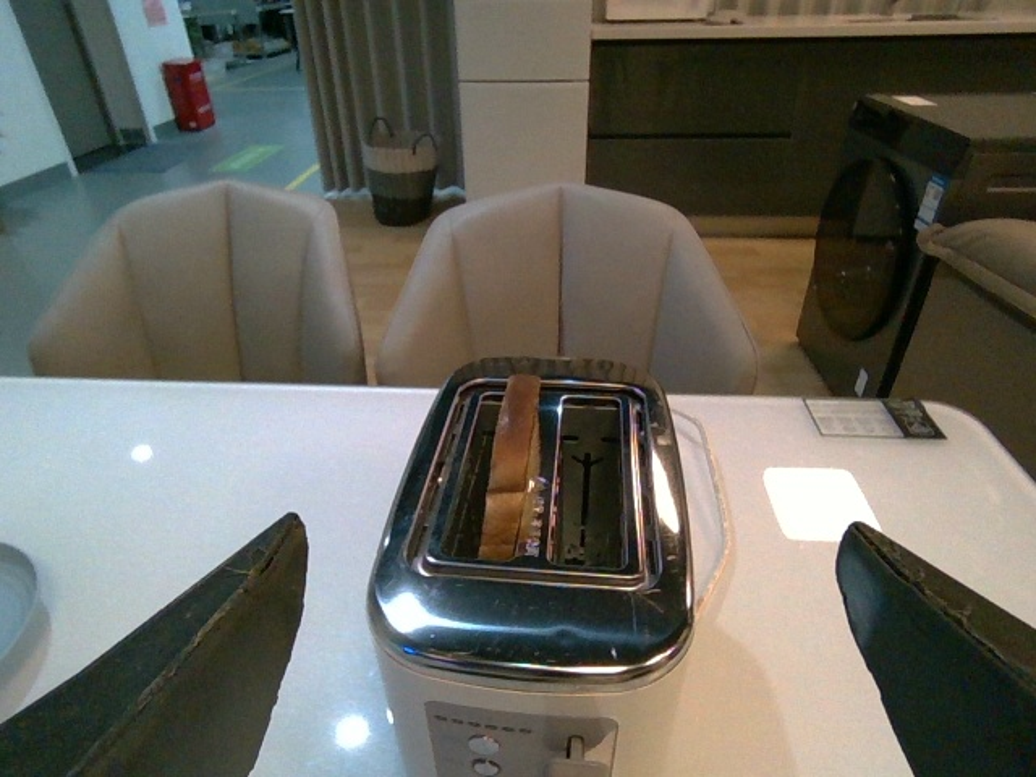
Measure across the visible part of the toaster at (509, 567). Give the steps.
Real span ~ 15.1 cm
Edge pixels: (374, 567), (690, 567)
Span in pixels = 690 - 374 = 316 px
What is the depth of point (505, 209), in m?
0.890
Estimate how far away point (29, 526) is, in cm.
59.1
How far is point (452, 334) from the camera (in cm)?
87.3
